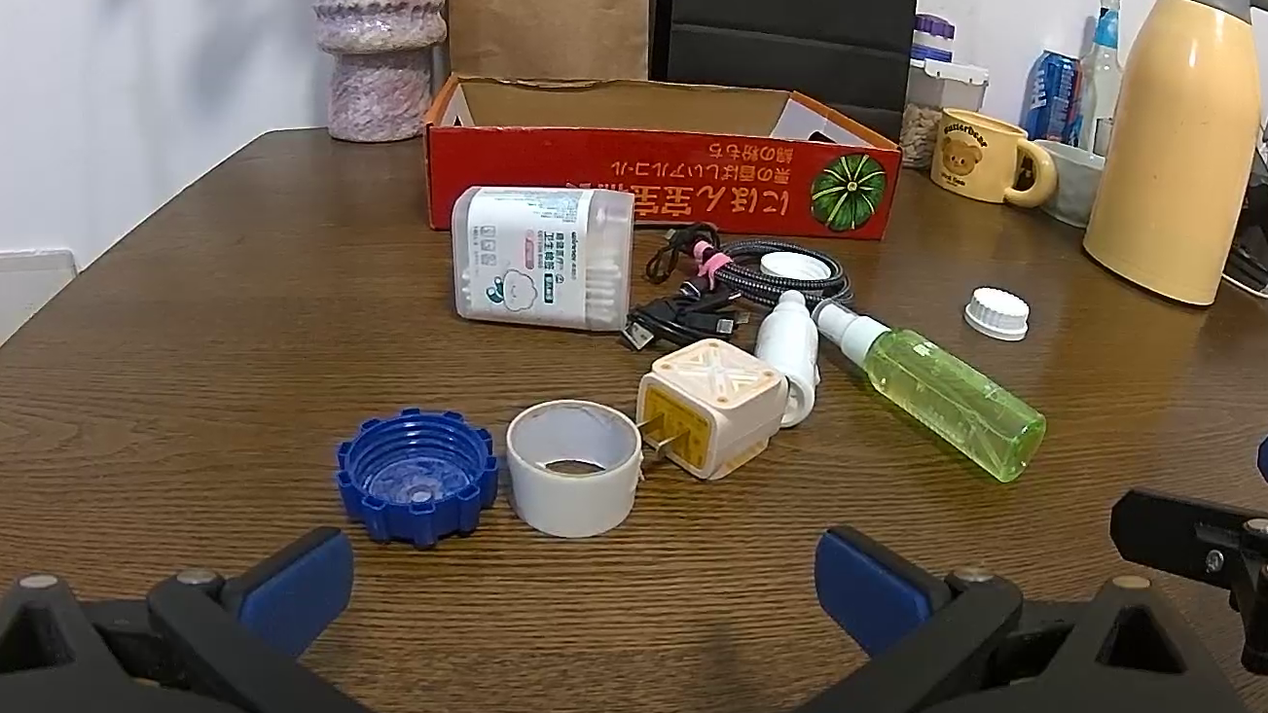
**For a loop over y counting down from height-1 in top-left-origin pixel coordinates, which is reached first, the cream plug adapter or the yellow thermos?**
The cream plug adapter

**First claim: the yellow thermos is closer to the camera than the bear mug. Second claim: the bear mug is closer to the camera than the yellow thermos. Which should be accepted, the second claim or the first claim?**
The first claim

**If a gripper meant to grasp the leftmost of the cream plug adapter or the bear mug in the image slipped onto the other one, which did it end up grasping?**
The bear mug

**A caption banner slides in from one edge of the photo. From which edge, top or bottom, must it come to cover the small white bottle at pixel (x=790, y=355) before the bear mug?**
Bottom

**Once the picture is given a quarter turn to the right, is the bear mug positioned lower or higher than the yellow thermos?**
Higher

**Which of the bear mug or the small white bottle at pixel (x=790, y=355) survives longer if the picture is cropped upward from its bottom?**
The bear mug

